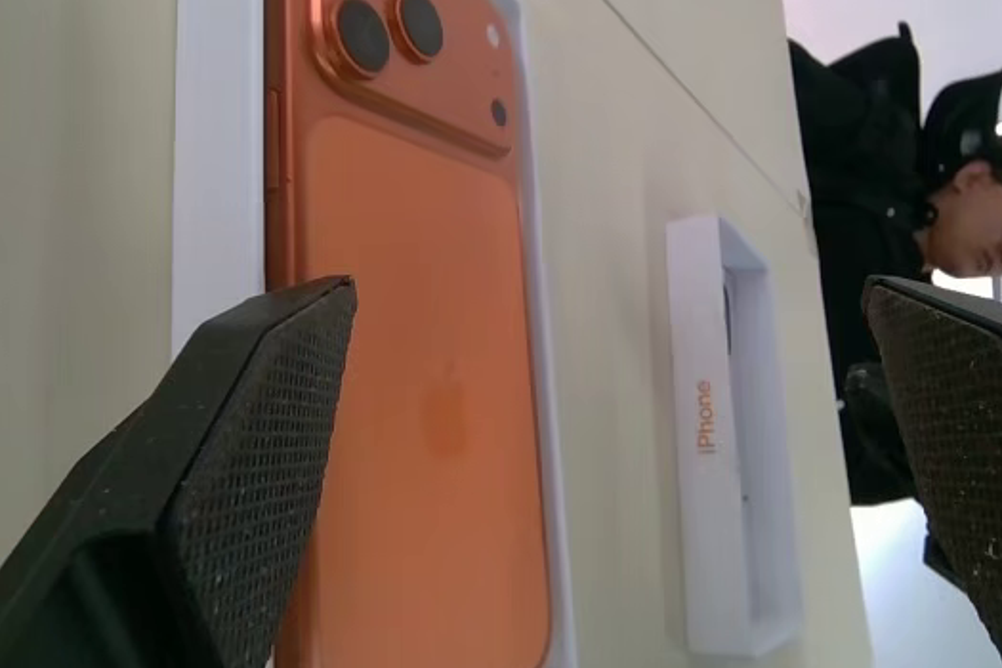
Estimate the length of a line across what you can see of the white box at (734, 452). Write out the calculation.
True span ≈ 18.3 cm
Edges: (722, 221), (746, 655)
Span in pixels = √((746 - 722)² + (655 - 221)²) = 435 px
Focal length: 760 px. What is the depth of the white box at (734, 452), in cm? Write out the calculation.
Depth = focal length · true span / span in pixels = 760 · 18.3 / 435 = 32.0 cm
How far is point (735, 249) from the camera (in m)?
0.383
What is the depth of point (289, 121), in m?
0.125
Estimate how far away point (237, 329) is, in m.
0.075
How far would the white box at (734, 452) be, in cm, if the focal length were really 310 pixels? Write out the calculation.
Depth = focal length · true span / span in pixels = 310 · 18.3 / 435 = 13.0 cm
